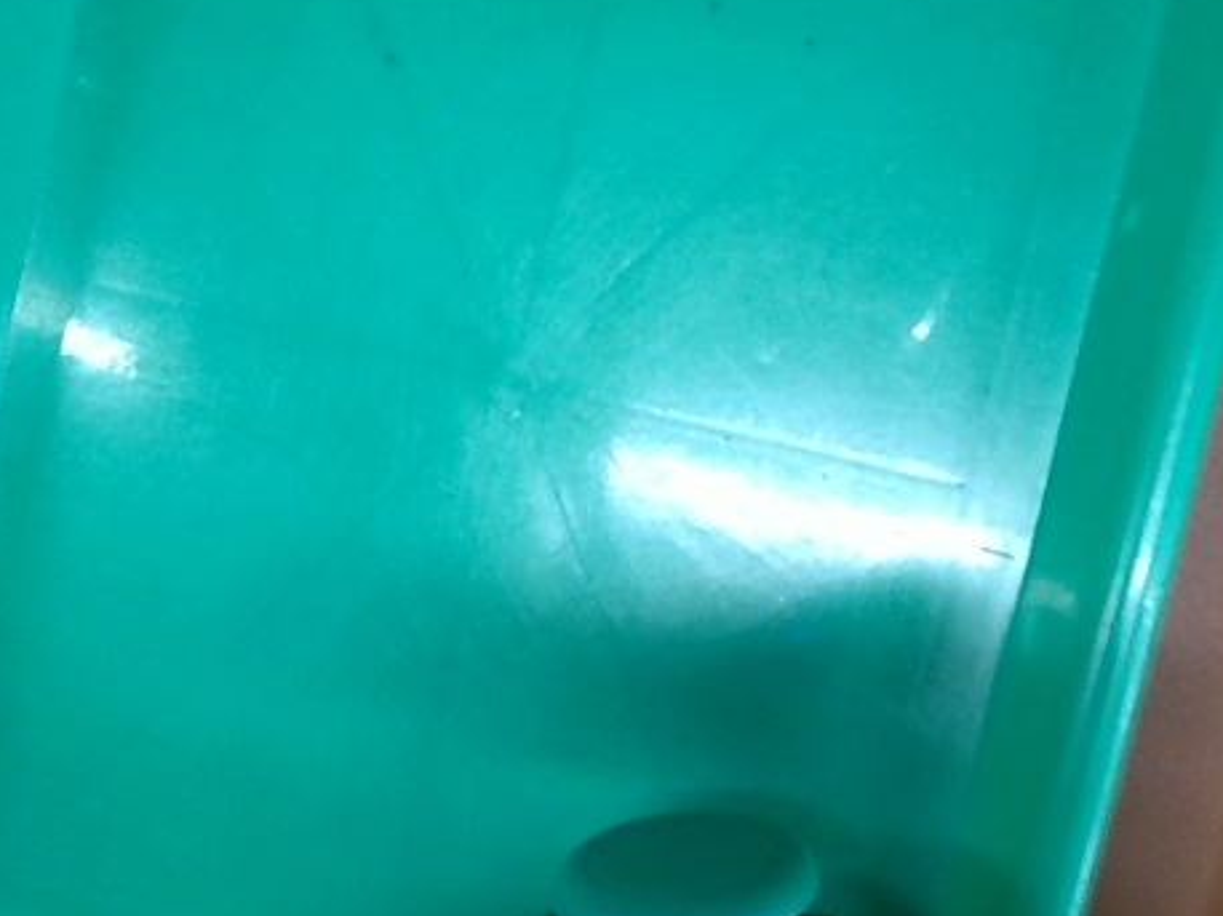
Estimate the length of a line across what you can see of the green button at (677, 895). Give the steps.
Actual size: about 3.7 cm
Endpoints: (554, 895), (813, 895)
Size in pixels = 813 - 554 = 259 px
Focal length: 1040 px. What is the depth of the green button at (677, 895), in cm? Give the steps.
Distance from the camera = focal length * actual size / size in pixels = 1040 * 3.7 / 259 = 14.9 cm
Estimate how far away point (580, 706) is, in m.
0.204
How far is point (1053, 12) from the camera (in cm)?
19.5
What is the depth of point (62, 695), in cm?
21.3
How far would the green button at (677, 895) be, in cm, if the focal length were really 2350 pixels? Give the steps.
Distance from the camera = focal length * actual size / size in pixels = 2350 * 3.7 / 259 = 33.6 cm
